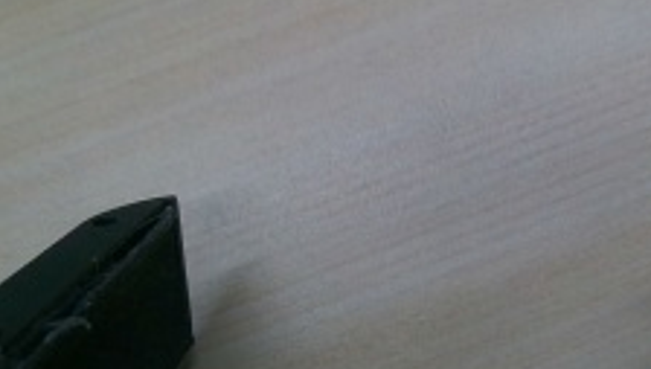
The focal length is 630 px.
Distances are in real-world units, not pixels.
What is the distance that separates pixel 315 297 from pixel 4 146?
0.220 feet

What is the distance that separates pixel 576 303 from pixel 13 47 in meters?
0.12

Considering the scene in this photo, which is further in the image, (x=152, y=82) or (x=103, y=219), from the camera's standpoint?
(x=152, y=82)

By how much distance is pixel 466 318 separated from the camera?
4.03 inches

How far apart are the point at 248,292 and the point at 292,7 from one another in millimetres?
57

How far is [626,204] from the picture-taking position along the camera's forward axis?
4.08 inches

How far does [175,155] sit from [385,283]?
4.6cm

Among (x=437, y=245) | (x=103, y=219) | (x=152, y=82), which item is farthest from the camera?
(x=152, y=82)

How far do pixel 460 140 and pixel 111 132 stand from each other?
6.5cm

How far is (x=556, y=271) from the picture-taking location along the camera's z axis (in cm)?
10.2

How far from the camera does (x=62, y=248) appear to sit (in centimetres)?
7.9

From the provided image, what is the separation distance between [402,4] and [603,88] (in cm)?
4.2

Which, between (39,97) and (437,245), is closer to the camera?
(437,245)

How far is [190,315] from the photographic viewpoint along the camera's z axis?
0.352ft

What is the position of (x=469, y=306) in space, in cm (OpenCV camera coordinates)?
(2.4, 2.0, 10.3)

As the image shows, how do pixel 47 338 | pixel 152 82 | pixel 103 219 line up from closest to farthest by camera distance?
pixel 47 338, pixel 103 219, pixel 152 82

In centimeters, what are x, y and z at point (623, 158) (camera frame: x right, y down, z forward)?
(5.3, -0.5, 10.6)

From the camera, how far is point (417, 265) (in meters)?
0.11

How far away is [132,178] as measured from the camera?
122 mm

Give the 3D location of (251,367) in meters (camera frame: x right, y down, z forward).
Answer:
(-0.012, 0.030, 0.106)

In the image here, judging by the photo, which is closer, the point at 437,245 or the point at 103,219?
the point at 103,219

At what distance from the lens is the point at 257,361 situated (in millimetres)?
107

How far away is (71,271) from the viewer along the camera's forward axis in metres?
0.07
